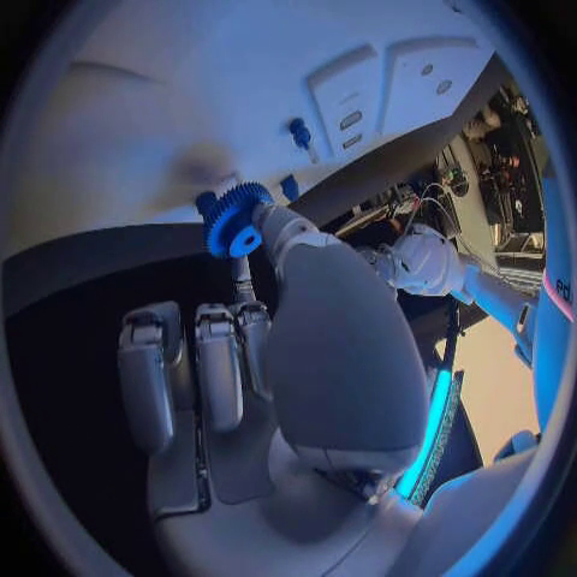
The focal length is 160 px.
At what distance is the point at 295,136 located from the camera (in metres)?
0.112

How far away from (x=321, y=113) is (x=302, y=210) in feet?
0.847

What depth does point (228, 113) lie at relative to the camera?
77mm

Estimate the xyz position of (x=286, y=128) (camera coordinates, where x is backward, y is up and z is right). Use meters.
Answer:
(-0.110, 0.107, 0.002)

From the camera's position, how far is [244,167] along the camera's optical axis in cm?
13.5

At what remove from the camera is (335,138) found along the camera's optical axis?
13.5 centimetres

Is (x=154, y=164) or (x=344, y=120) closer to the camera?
(x=154, y=164)

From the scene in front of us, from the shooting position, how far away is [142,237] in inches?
5.60

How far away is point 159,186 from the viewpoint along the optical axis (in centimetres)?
9.6

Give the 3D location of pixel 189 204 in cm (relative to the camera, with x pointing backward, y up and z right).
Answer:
(-14.0, 6.8, -9.6)

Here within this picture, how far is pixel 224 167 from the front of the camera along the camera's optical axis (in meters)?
0.122

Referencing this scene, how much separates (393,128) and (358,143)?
0.056 metres

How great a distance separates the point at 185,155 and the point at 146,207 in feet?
0.182

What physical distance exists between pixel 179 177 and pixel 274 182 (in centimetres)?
11.4

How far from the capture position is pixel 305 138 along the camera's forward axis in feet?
0.365

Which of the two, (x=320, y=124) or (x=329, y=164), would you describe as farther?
(x=329, y=164)

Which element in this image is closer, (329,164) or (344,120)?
(344,120)

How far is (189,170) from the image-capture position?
102 mm

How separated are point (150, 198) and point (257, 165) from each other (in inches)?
4.00

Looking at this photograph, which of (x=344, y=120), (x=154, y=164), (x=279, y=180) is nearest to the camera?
(x=154, y=164)

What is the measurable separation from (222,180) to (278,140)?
60mm

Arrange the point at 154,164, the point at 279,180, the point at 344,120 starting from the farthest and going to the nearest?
the point at 279,180
the point at 344,120
the point at 154,164

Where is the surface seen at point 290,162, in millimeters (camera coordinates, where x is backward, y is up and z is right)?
(-160, 112, 7)
